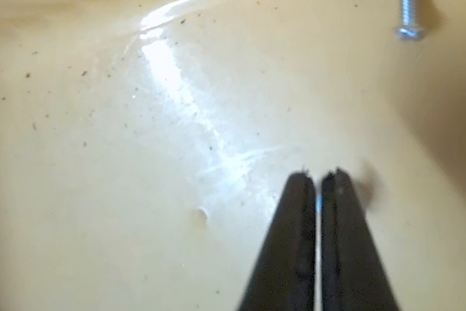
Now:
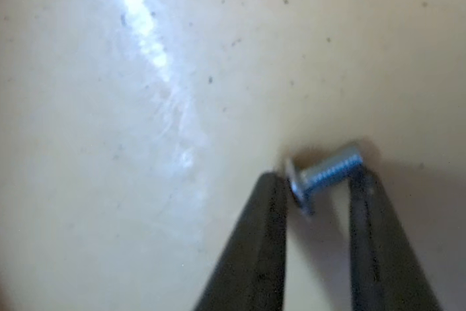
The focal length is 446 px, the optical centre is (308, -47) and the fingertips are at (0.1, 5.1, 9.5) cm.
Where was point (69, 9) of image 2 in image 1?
[11, 133]
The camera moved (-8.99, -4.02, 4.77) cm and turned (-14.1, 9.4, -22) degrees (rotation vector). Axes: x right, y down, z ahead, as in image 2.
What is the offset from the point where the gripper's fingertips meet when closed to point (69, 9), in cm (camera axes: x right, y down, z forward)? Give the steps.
Match in image 1: (11, 133)
Lens distortion: small
Corrected for the turn = (11, 133) rotated by (14.1, -9.4, 22) degrees = (-125, -115)
Shift in x = -125 - 69 = -194 px
Pixels from centre = -125 - 308 = -433 px
Depth = (focal length × move right - pixels from centre × move ahead) / shift = (446 × (-8.99) - (-433) × 4.77) / (-194) = (-4009.54 - (-2065.41)) / (-194) = -1944.13 / (-194) = 10.0 cm
Right of the camera = (x - centre x) × depth / focal length = (69 - 308) × 10.0 / 446 = -5.4 cm
Down from the camera = (y - centre y) × depth / focal length = (9 - (-47)) × 10.0 / 446 = 1.3 cm
From the fingertips = (right, down, depth) - fingertips = (-5.4, 1.3, 10.0) - (0.1, 5.1, 9.5) = (-5.5, -3.8, 0.5) cm
Between the fingers? no
